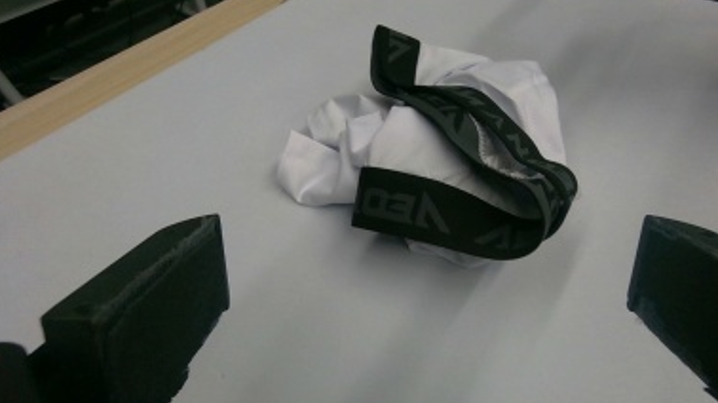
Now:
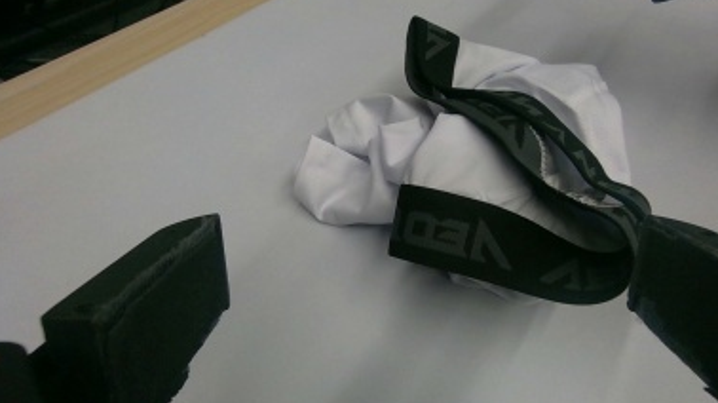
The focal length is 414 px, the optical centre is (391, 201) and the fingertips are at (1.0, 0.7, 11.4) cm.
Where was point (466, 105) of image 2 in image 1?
[416, 99]
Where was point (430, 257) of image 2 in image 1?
[383, 225]
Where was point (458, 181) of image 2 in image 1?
[407, 162]
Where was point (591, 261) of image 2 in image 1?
[522, 226]
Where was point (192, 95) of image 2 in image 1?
[193, 101]
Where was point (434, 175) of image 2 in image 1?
[386, 158]
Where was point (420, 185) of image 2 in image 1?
[376, 166]
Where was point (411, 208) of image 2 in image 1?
[368, 185]
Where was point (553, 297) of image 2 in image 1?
[484, 254]
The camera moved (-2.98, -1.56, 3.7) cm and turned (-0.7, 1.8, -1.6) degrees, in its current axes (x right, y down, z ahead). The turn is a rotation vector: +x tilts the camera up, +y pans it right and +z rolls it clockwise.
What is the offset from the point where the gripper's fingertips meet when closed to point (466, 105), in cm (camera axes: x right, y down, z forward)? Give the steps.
Match in image 1: (416, 99)
Lens distortion: small
With the camera's turn undone = (416, 99) rotated by (0.7, -1.8, 1.6) degrees = (406, 94)
Parallax in x = 406 - 466 = -60 px
Pixels from centre = 406 - 391 = 15 px
Depth = (focal length * move right - pixels from centre * move ahead) / parallax = (414 * (-2.98) - 15 * 3.7) / (-60) = (-1233.72 - 55.5) / (-60) = -1289.22 / (-60) = 21.5 cm
Right of the camera = (x - centre x) * depth / focal length = (466 - 391) * 21.5 / 414 = 3.9 cm
Down from the camera = (y - centre y) * depth / focal length = (105 - 201) * 21.5 / 414 = -5.0 cm
From the fingertips = (right, down, depth) - fingertips = (3.9, -5.0, 21.5) - (1.0, 0.7, 11.4) = (2.9, -5.7, 10.1) cm
Between the fingers? no
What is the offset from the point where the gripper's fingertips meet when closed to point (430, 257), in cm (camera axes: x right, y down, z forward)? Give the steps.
Match in image 1: (383, 225)
Lens distortion: small
With the camera's turn undone = (383, 225) rotated by (0.7, -1.8, 1.6) degrees = (369, 220)
Parallax in x = 369 - 430 = -61 px
Pixels from centre = 369 - 391 = -22 px
Depth = (focal length * move right - pixels from centre * move ahead) / parallax = (414 * (-2.98) - (-22) * 3.7) / (-61) = (-1233.72 - (-81.4)) / (-61) = -1152.32 / (-61) = 18.9 cm
Right of the camera = (x - centre x) * depth / focal length = (430 - 391) * 18.9 / 414 = 1.8 cm
Down from the camera = (y - centre y) * depth / focal length = (257 - 201) * 18.9 / 414 = 2.6 cm
From the fingertips = (right, down, depth) - fingertips = (1.8, 2.6, 18.9) - (1.0, 0.7, 11.4) = (0.8, 1.9, 7.5) cm
Between the fingers? no
